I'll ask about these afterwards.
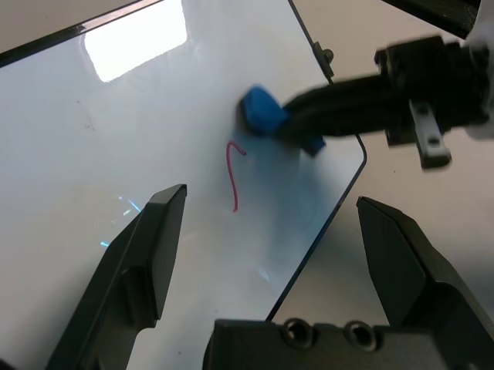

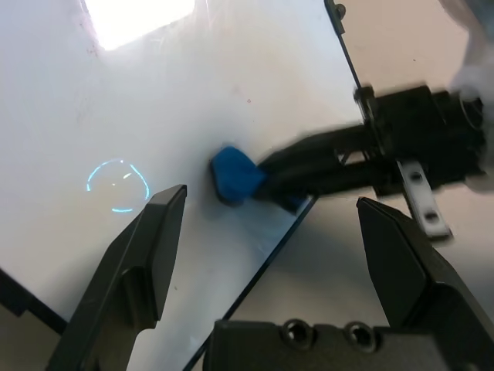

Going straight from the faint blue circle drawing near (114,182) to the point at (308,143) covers 4.8 in.
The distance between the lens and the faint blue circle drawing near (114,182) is 7.1 in.
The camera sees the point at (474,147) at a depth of 6.1 in.
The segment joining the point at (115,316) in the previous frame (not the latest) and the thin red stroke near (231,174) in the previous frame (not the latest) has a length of 6.8 in.
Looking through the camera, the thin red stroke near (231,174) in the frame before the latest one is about 9.3 in away.
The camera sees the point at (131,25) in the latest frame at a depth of 7.3 in.
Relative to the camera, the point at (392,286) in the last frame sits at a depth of 3.8 in.
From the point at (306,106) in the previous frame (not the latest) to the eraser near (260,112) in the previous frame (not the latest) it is 1.3 in.
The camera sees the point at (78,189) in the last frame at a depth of 6.6 in.
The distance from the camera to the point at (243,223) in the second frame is 9.6 in.
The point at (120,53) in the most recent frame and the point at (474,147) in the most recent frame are 8.0 in apart.
